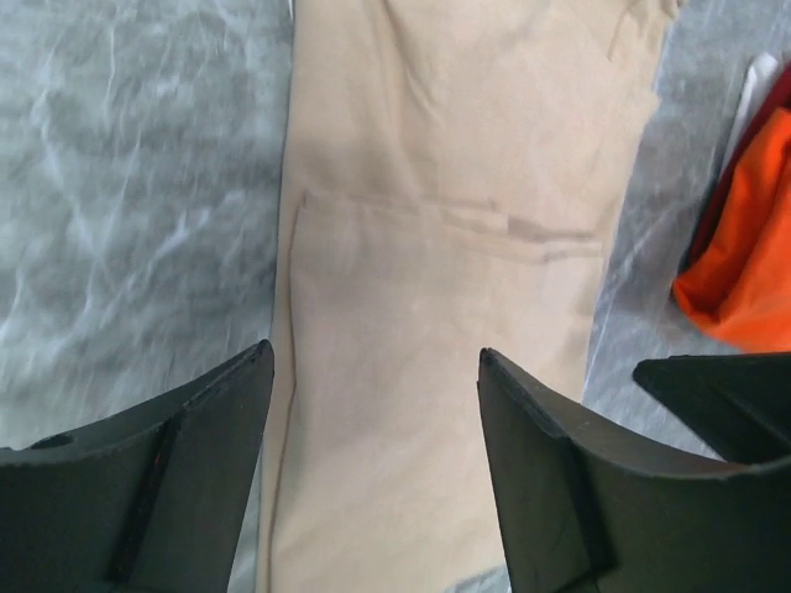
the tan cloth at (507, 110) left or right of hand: right
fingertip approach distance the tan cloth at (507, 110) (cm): 17.1
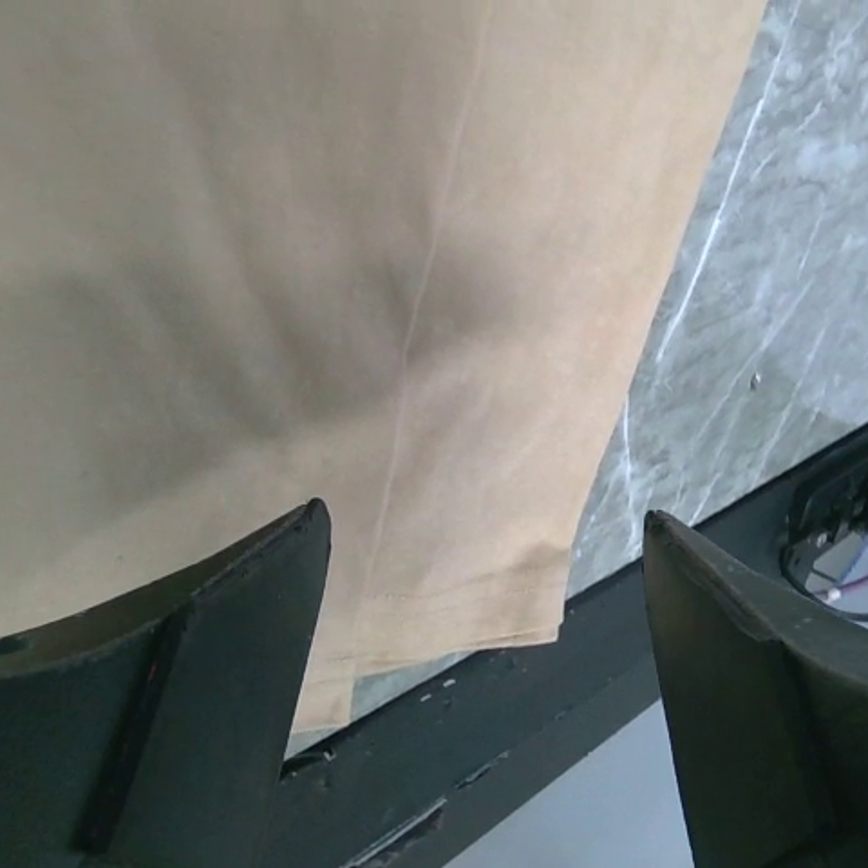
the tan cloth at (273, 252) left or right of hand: left
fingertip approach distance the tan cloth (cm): 5.5
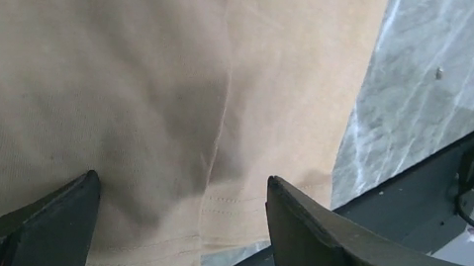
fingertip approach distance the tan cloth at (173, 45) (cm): 3.8
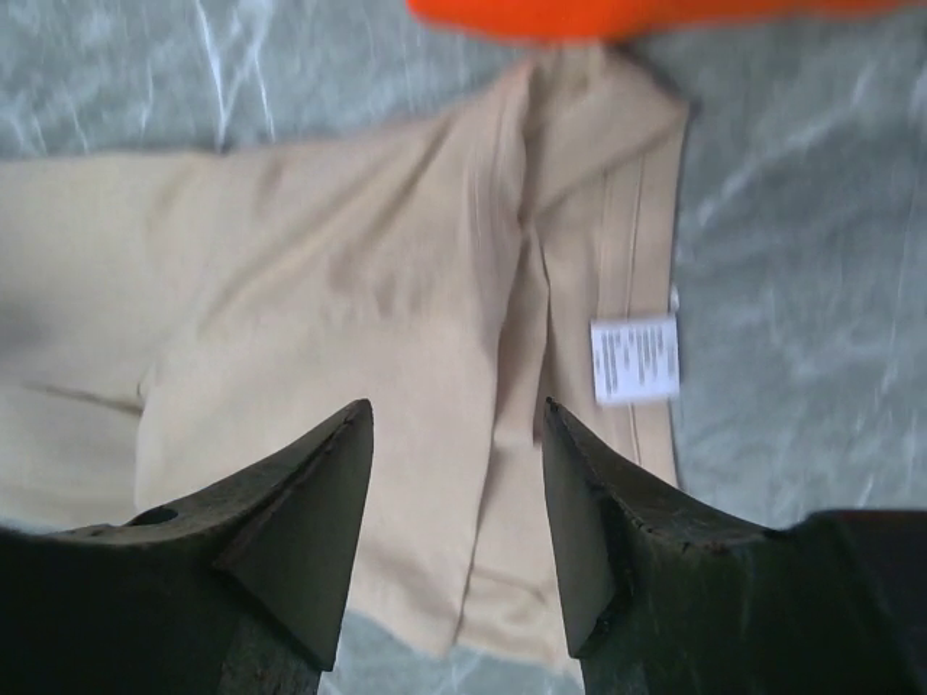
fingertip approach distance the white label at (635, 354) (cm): 5.3
